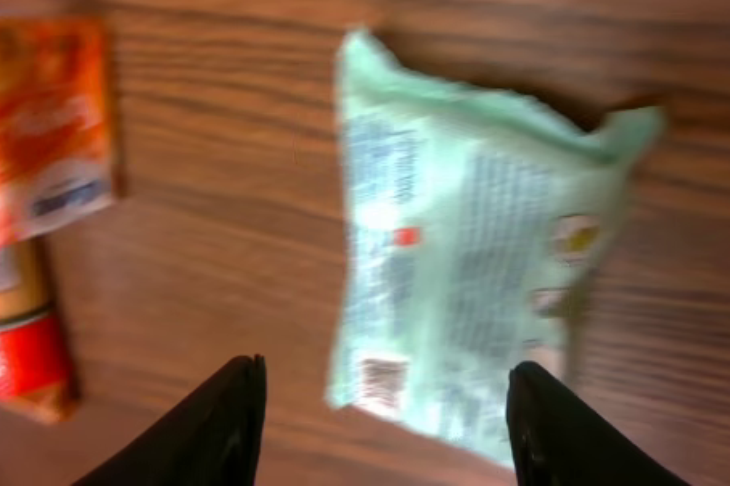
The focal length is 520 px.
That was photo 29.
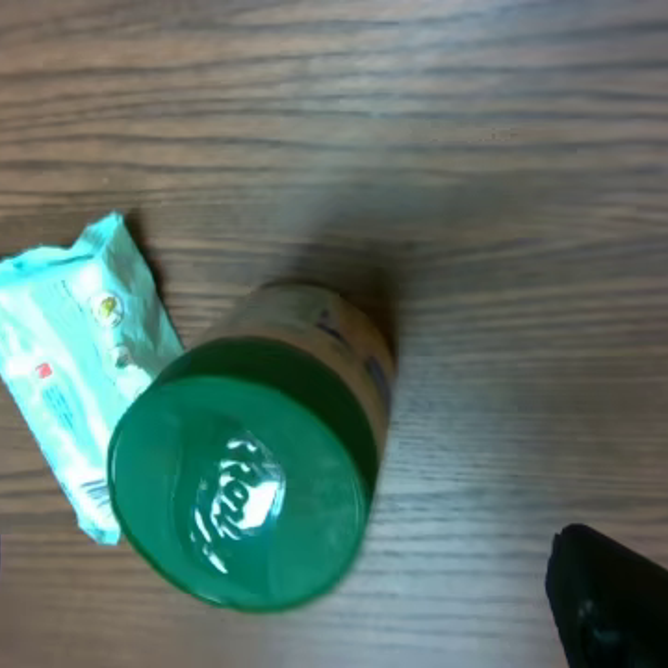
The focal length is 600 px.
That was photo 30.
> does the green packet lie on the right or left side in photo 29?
Right
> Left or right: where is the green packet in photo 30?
Left
